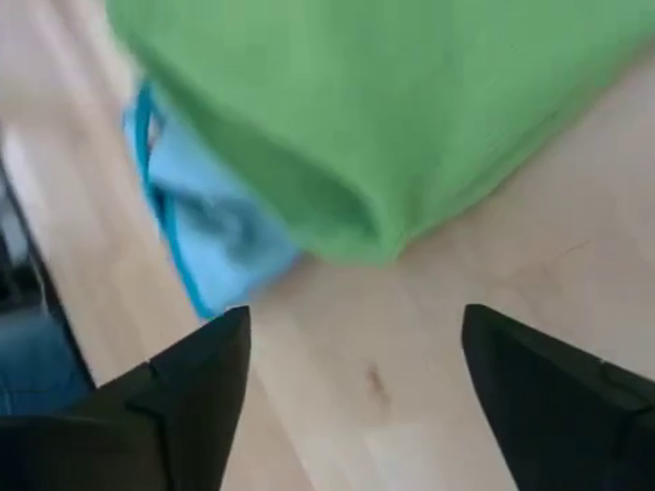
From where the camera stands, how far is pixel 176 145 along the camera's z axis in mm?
211

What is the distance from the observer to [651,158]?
0.475 feet

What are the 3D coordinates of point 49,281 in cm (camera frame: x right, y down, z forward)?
(-24.6, 3.2, 38.0)

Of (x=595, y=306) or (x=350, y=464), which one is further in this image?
(x=350, y=464)

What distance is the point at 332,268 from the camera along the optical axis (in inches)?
8.57

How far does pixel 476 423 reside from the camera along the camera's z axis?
0.614 feet

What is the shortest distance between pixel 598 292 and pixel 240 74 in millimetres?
151

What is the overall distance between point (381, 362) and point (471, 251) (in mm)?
68

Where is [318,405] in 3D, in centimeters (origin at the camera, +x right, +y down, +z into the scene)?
(-0.5, 8.5, 23.3)

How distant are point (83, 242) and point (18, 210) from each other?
11.6 centimetres

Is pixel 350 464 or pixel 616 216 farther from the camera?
pixel 350 464

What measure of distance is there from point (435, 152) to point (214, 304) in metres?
0.122

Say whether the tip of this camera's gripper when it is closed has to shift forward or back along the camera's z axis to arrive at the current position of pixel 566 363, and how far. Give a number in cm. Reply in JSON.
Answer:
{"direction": "back", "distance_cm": 3.5}

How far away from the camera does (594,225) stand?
0.156 m

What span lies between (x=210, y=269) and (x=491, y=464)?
5.89 inches

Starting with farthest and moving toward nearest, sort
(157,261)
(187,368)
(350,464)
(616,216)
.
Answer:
(157,261) → (350,464) → (616,216) → (187,368)

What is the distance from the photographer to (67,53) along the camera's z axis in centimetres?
32.2

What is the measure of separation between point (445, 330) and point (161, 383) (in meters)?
0.147

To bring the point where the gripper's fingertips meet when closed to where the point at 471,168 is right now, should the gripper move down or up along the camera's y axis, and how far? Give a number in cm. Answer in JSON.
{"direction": "up", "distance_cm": 4.6}

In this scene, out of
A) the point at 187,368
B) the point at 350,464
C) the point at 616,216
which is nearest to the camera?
the point at 187,368

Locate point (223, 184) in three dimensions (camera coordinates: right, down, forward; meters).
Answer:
(-0.049, -0.028, 0.206)

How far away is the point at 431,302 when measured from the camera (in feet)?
0.628

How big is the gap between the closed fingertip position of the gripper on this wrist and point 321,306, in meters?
0.116

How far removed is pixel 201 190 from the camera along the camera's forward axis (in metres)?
0.210

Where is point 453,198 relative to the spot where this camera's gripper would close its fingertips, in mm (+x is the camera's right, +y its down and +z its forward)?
(39, -36, 53)

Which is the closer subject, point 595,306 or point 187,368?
point 187,368

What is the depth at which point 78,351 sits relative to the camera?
0.373m
